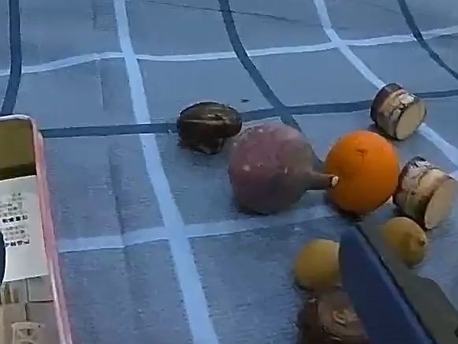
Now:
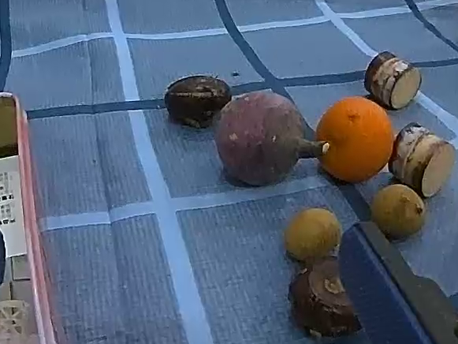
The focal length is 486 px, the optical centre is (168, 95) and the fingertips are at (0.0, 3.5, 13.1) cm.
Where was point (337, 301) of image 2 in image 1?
[344, 331]
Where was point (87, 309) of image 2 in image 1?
[103, 332]
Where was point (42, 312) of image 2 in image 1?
[63, 339]
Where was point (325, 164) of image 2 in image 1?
[333, 195]
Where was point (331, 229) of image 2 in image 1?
[339, 261]
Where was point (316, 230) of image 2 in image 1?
[324, 261]
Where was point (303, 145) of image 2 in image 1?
[313, 178]
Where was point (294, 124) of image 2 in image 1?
[306, 157]
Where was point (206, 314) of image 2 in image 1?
[218, 339]
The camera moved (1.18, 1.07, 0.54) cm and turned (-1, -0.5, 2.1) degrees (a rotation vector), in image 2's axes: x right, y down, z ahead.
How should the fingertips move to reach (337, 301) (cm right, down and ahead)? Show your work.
In image 1: (344, 331)
Lens distortion: too large to triangulate
Depth by eye ≈ 17.1 cm
Right of the camera ≈ 6.7 cm
Down from the camera ≈ 8.1 cm
From the fingertips = (right, down, depth) − fingertips = (6.7, 8.1, 17.1) − (0.0, 3.5, 13.1) = (6.7, 4.6, 4.0) cm
Is that point where the fingertips would close? no
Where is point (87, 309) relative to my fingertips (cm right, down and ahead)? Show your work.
In image 1: (103, 332)
Lens distortion: noticeable, but triangulation still works here
Without the rotation = (103, 332) rotated by (1, 0.5, -2.1) degrees = (116, 323)
Shift in x = 116 − 87 = 29 px
Pixels from centre = 116 − 168 = -52 px
Depth = (focal length × move right − pixels from centre × move ahead) / shift = (486 × 1.18 − (-52) × 0.54) / 29 = (573.48 − (-28.08)) / 29 = 601.56 / 29 = 20.7 cm
Right of the camera ≈ -3.7 cm
Down from the camera ≈ 9.9 cm
From the fingertips = (right, down, depth) − fingertips = (-3.7, 9.9, 20.7) − (0.0, 3.5, 13.1) = (-3.7, 6.4, 7.6) cm
Is that point where the fingertips would close? no
